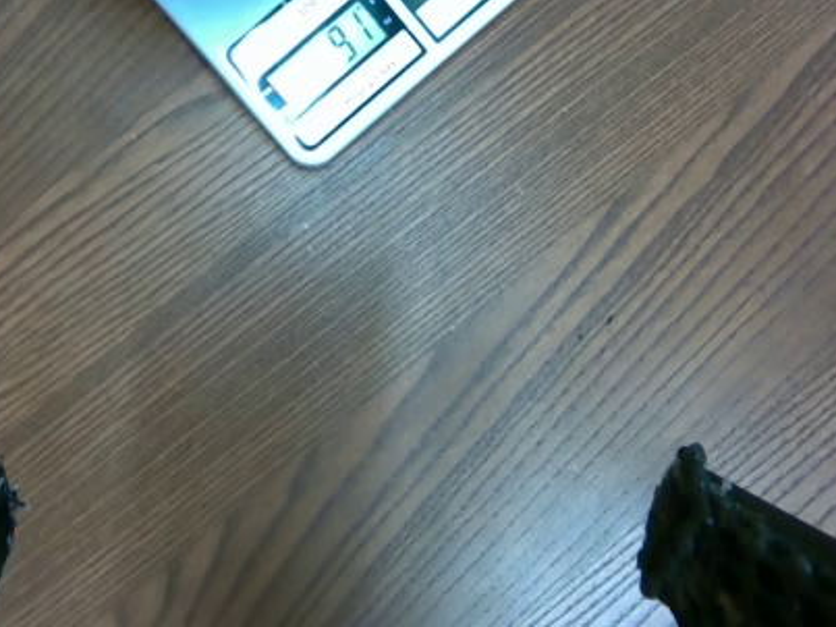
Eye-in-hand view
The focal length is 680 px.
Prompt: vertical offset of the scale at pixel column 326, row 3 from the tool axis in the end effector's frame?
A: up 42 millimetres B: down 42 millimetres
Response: A: up 42 millimetres

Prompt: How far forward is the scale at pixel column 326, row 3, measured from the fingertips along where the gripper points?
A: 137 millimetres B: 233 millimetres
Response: B: 233 millimetres

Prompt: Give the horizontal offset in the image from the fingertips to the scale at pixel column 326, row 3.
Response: left 6 millimetres

